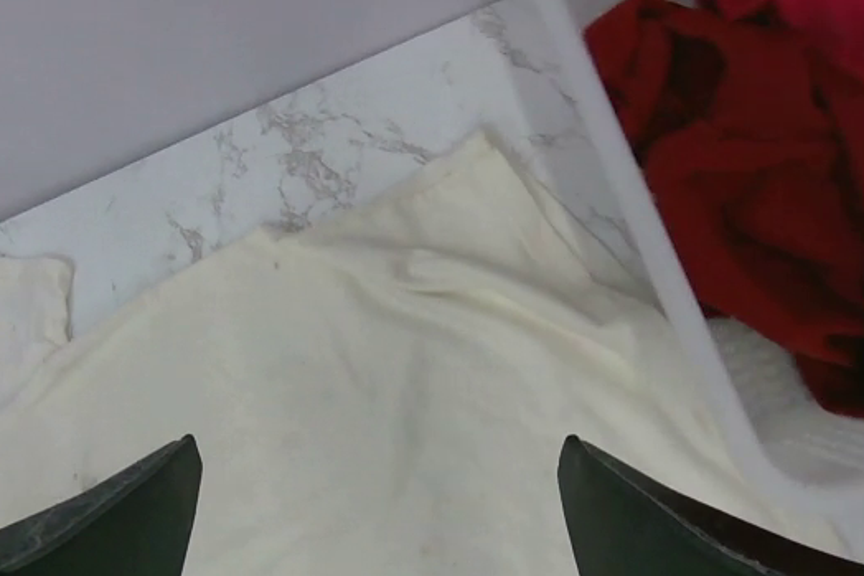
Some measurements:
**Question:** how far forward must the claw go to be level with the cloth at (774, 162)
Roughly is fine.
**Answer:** about 19cm

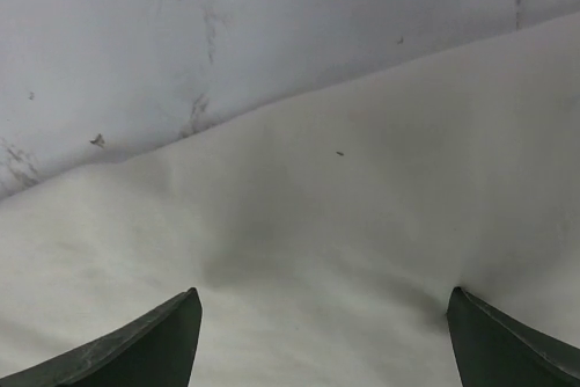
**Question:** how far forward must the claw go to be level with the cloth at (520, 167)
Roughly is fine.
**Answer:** about 2cm

